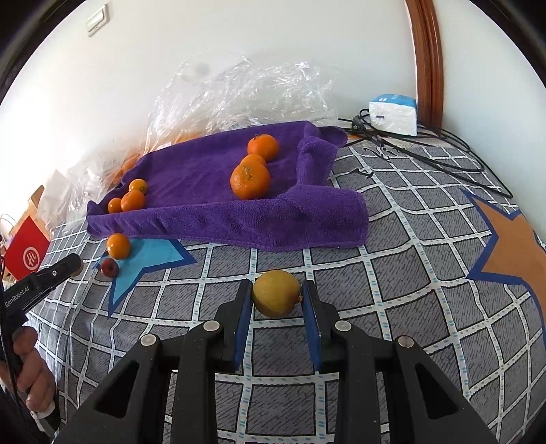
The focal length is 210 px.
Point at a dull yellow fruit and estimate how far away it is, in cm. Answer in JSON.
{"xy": [275, 292], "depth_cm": 10.6}
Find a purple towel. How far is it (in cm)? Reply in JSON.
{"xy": [294, 224], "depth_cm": 15.6}
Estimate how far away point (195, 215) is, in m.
0.18
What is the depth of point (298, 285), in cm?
11.2
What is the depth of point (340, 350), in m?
0.07
